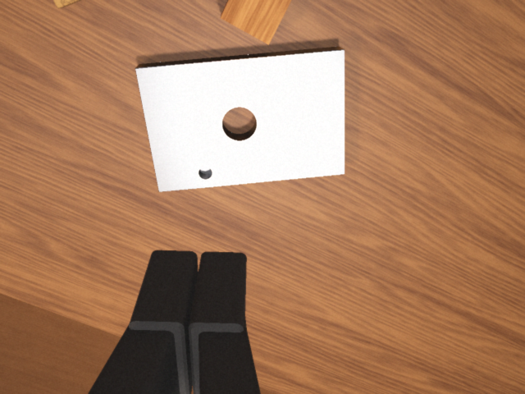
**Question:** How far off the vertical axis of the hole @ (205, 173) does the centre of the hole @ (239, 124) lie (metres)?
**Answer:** 0.046 meters

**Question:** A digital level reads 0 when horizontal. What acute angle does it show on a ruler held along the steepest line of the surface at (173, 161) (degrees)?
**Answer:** 0 deg

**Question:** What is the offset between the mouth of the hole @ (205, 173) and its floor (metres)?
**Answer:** 0.012 meters

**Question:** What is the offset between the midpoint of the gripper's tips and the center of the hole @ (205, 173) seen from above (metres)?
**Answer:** 0.073 meters

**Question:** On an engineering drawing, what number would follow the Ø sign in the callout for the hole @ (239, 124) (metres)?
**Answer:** 0.025 meters

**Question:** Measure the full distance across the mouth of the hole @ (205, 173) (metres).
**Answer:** 0.011 meters

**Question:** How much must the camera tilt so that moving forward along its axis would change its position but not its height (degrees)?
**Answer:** 64 deg

